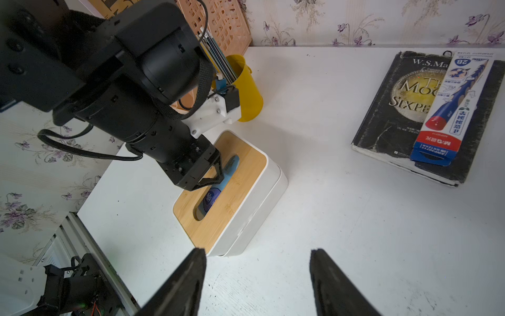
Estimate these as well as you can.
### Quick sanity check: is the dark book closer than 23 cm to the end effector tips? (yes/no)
no

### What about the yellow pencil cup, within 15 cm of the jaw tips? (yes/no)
no

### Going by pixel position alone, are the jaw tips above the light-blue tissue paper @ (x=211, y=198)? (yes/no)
no

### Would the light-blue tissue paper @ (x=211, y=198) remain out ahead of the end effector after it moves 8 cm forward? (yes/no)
yes

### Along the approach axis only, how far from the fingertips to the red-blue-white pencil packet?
about 21.7 cm

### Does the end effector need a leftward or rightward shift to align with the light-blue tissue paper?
left

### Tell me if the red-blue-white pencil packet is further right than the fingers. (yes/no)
yes

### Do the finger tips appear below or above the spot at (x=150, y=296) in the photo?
above

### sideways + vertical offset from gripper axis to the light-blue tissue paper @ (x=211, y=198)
left by 7.2 cm / down by 9.7 cm

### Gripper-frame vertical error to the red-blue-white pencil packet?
up by 2.6 cm

